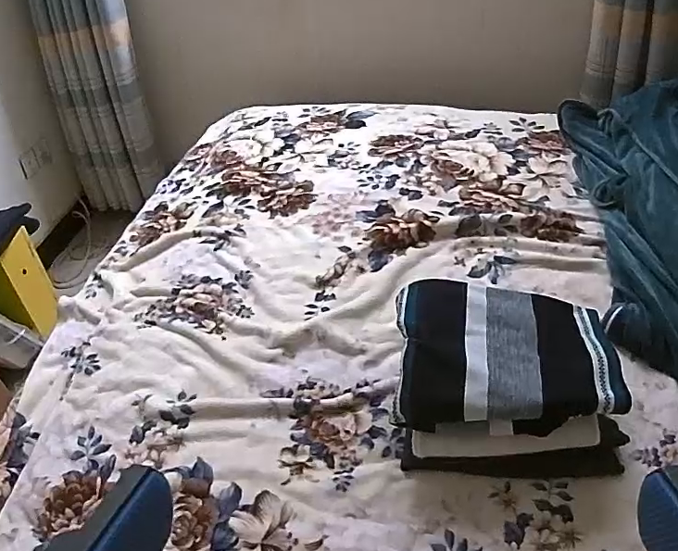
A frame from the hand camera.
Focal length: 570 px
(1) Please report the distance between the lens and pixel (x=156, y=150). In cm, please.
Solution: 242.2 cm
(2) Quick one: depth of pixel (x=145, y=161)? In cm, please.
Solution: 228.2 cm
(3) Need depth of pixel (x=110, y=326) from the camera. In cm, please.
Solution: 115.7 cm
(4) What's the camera depth reading for pixel (x=663, y=266)? In cm, please.
Solution: 98.0 cm
